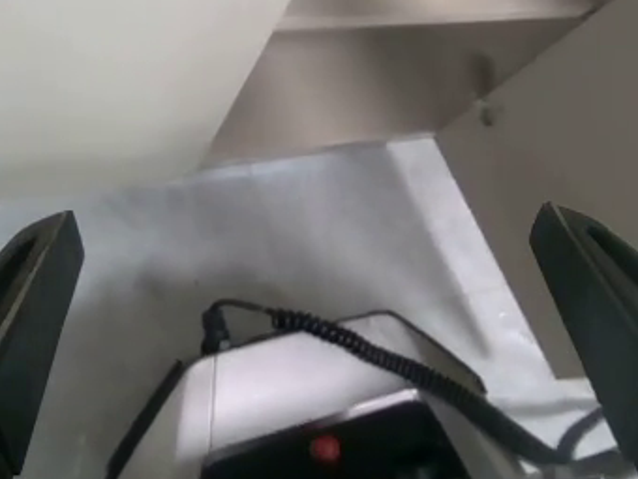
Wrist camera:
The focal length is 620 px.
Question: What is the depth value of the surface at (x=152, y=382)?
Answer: Estimated at 781 millimeters.

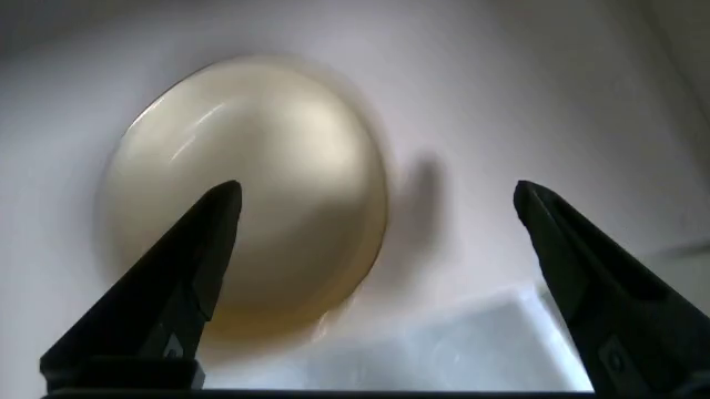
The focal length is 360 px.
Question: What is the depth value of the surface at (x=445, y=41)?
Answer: Estimated at 221 millimeters.

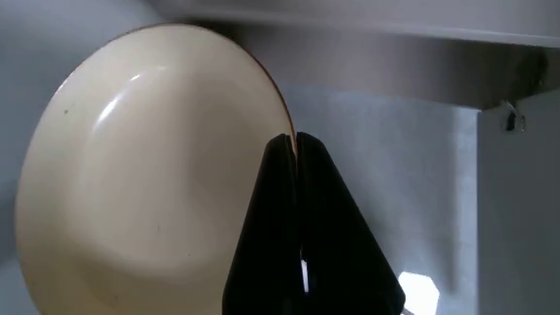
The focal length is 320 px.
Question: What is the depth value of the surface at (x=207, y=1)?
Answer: Estimated at 313 millimeters.

